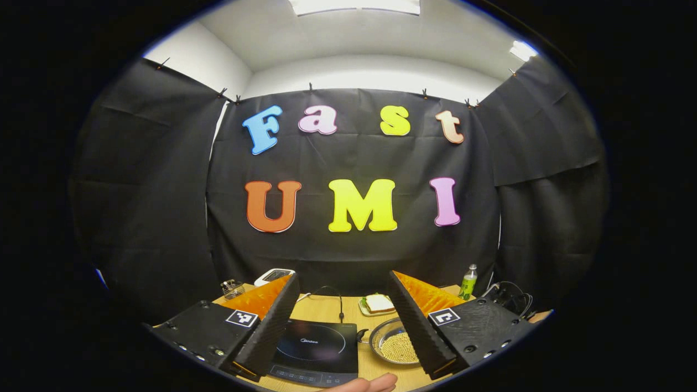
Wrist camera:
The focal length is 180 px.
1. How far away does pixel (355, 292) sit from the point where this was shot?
about 77.0 centimeters
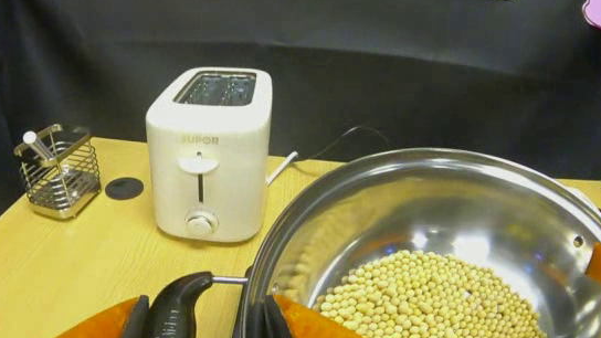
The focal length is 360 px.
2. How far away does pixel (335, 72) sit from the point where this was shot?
about 60.9 centimeters
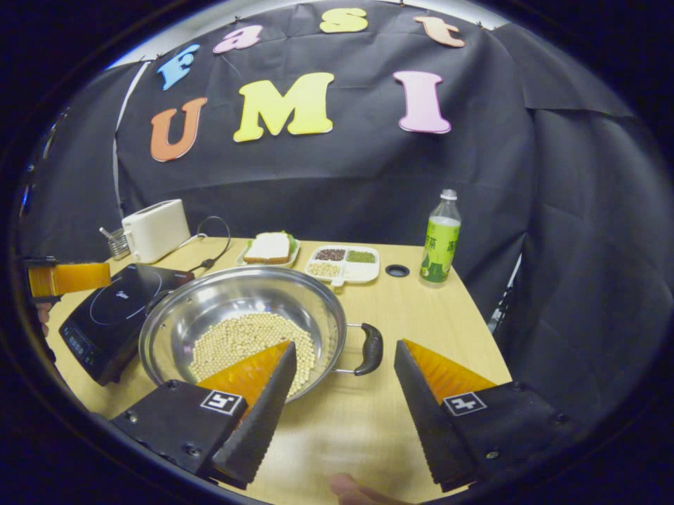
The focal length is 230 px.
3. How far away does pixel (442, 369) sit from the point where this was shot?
about 9.3 centimeters
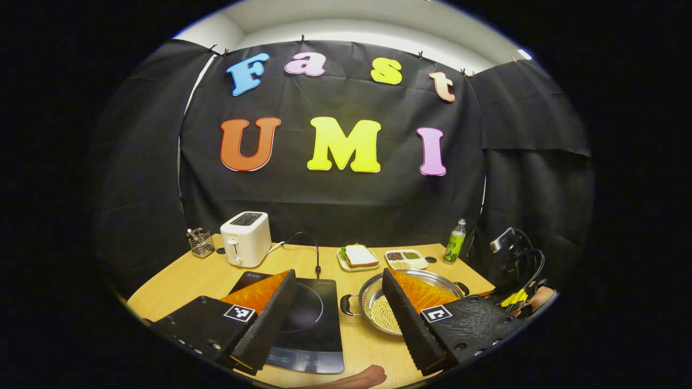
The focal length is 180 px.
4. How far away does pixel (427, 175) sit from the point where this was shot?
about 77.4 centimeters
